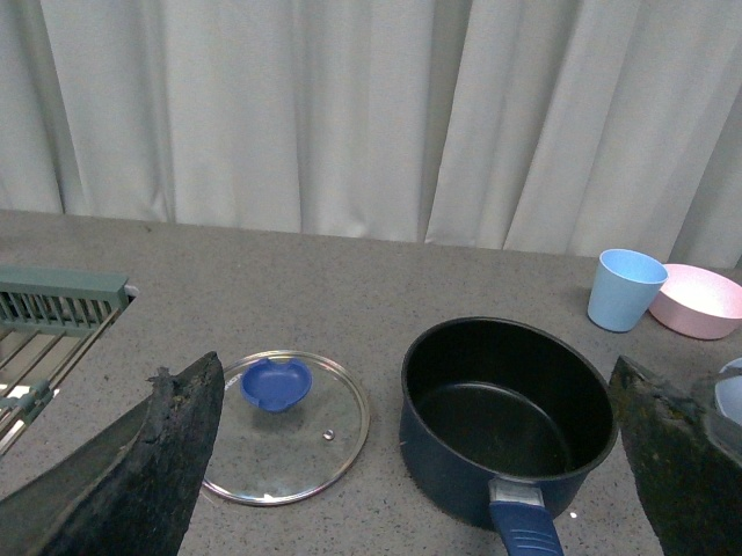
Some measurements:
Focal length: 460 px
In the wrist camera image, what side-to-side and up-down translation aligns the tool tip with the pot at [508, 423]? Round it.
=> Approximately 12 centimeters to the right and 26 centimeters down.
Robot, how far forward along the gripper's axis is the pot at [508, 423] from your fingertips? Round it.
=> The pot at [508, 423]: 23 centimeters.
